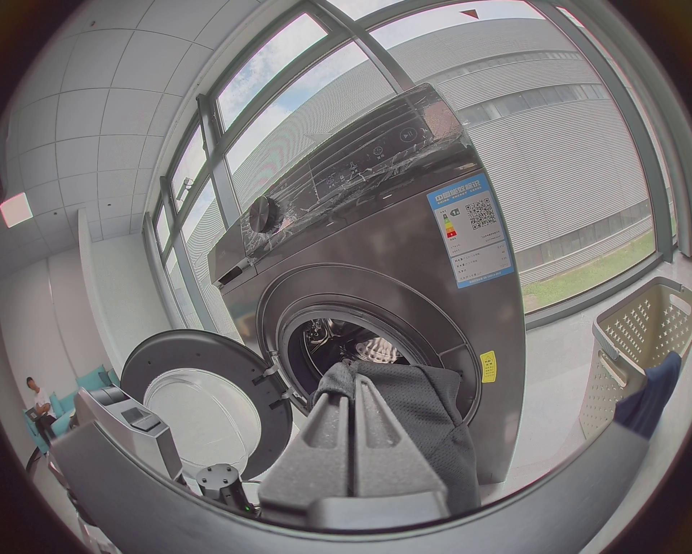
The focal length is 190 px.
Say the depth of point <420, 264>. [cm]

about 20.6 centimeters

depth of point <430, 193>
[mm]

about 178 millimeters

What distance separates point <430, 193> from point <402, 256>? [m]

about 0.077 meters

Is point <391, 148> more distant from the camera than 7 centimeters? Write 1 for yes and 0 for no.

1

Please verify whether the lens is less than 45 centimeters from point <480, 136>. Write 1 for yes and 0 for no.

0

